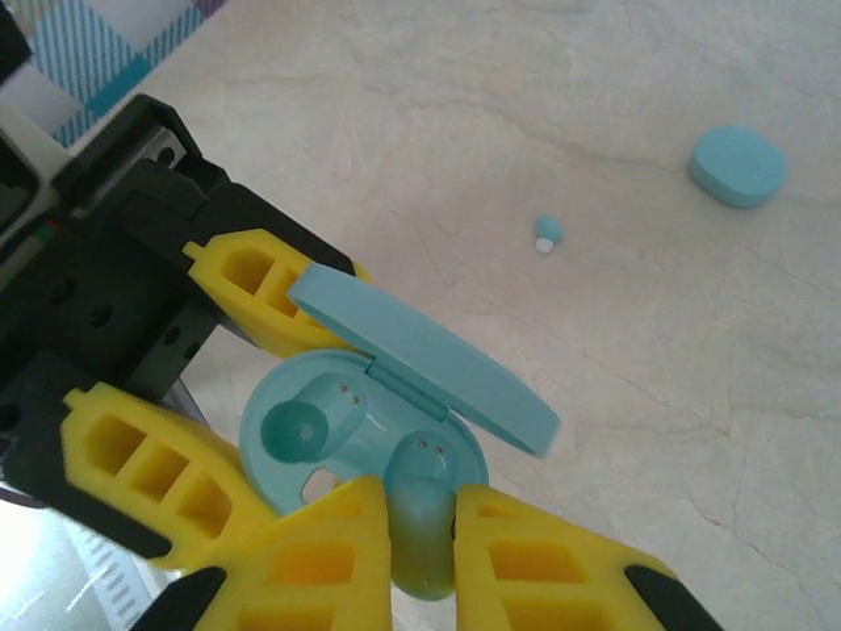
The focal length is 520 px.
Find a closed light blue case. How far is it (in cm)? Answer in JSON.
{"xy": [737, 166], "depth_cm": 34.1}
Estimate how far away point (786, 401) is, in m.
0.32
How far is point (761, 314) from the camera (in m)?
0.33
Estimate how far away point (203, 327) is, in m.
0.17
